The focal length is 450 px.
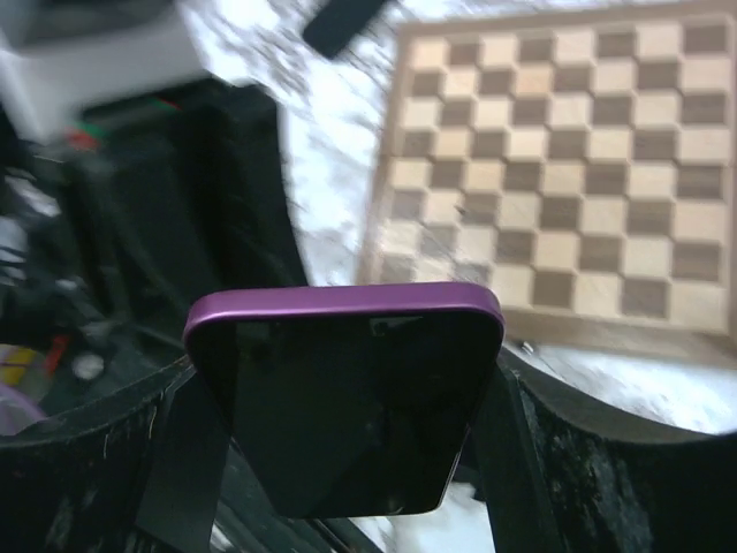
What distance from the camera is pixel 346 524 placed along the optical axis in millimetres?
374

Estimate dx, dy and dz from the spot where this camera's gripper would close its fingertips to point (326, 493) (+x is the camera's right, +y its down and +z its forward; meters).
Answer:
(-0.010, 0.057, 0.013)

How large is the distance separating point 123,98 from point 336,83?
1.224 ft

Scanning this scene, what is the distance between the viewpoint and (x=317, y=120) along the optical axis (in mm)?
468

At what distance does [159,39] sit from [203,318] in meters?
0.096

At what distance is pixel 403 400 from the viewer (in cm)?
11.8

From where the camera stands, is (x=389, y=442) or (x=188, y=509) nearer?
(x=188, y=509)

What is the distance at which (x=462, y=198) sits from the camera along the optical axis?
1.229ft

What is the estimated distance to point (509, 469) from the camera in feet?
0.317

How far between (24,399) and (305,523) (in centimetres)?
35.3

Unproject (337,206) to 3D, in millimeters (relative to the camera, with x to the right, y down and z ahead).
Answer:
(-32, -70, 438)

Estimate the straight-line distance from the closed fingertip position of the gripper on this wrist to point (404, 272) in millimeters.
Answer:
231

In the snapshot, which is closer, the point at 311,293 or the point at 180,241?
the point at 311,293

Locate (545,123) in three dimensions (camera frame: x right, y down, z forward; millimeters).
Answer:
(142, -127, 367)

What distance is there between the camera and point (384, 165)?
40.4 centimetres

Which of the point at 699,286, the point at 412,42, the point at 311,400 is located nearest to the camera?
the point at 311,400

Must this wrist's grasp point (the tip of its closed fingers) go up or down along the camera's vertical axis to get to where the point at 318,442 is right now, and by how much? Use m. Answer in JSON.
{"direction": "down", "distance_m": 0.029}

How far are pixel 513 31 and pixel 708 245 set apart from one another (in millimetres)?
239

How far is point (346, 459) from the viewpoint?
142 mm

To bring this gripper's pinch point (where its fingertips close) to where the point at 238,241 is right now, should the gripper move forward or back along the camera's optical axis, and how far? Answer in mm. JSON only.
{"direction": "forward", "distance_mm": 23}

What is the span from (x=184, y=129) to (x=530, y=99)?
0.321 m

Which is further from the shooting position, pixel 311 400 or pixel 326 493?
pixel 326 493

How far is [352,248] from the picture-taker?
16.68 inches

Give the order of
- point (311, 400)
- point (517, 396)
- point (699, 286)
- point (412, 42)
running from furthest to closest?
point (412, 42) → point (699, 286) → point (311, 400) → point (517, 396)

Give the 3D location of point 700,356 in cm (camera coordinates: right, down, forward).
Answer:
(22.1, 5.2, 30.0)

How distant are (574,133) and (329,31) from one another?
284mm

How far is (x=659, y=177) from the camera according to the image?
33.1cm
